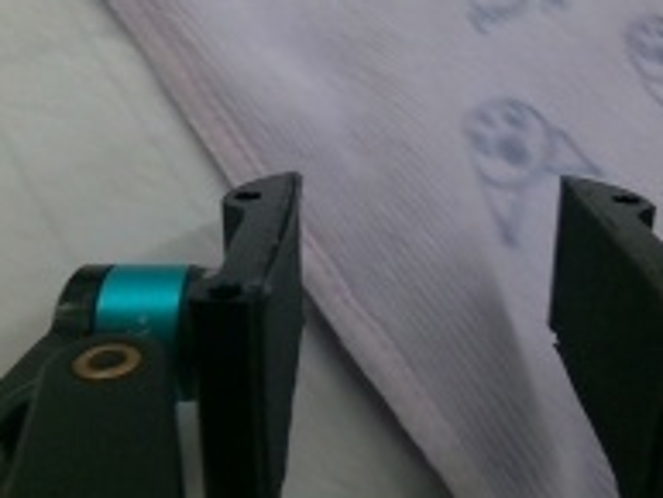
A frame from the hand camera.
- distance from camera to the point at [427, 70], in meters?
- ~0.131 meters
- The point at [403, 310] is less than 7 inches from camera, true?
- yes
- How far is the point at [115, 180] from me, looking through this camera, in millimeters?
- ~113 millimeters
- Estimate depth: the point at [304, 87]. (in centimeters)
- ~11.6 centimeters
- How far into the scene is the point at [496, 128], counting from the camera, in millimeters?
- ~130 millimeters
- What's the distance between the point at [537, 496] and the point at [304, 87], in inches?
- ~2.6 inches
